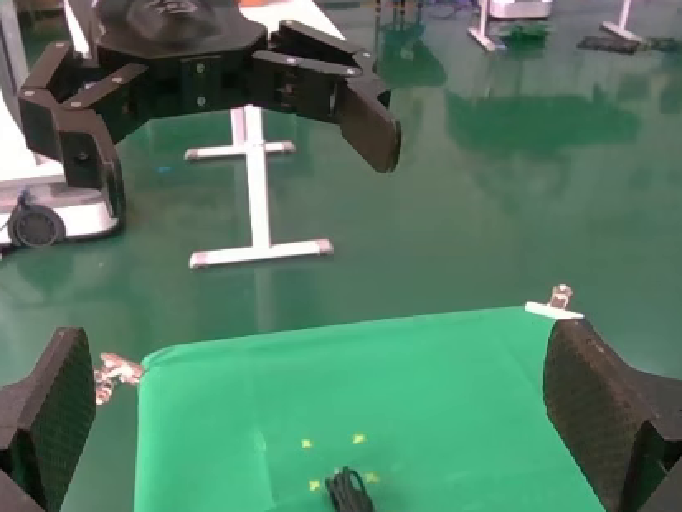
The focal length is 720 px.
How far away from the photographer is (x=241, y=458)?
760 mm

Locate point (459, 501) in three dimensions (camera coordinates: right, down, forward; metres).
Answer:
(0.119, 0.247, 0.723)

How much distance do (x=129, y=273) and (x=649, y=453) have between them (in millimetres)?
1881

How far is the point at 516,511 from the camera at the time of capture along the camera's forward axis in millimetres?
715

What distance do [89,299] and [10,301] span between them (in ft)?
0.68

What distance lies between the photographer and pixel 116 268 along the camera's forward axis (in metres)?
1.91

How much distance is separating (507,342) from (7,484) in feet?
2.98

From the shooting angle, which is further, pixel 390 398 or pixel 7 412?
pixel 390 398

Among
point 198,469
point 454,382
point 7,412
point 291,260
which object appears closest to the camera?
point 7,412

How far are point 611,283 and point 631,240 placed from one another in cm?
25.2

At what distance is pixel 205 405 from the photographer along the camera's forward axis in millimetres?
832

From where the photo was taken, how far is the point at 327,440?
0.79 metres

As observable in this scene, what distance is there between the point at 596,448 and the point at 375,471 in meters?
0.65

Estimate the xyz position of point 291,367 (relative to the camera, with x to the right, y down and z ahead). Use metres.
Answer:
(-0.064, 0.141, 0.899)

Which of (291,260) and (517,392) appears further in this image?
(291,260)

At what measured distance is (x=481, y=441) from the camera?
796mm

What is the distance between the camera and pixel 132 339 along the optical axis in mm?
1640

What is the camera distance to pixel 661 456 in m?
0.11

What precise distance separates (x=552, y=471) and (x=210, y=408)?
381mm

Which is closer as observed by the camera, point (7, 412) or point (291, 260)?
point (7, 412)

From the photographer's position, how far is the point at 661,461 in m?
0.11

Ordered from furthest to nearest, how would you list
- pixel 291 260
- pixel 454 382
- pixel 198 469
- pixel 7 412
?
pixel 291 260 > pixel 454 382 > pixel 198 469 > pixel 7 412

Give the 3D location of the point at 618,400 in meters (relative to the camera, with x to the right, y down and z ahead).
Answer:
(0.045, 0.024, 0.121)
